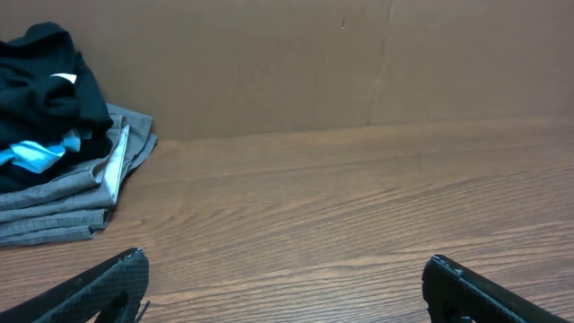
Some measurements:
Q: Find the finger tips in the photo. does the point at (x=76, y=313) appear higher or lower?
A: lower
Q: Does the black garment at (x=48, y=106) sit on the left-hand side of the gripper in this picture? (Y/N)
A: Y
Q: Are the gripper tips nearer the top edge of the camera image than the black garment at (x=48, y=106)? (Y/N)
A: N
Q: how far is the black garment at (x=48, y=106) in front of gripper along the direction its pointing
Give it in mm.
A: 245
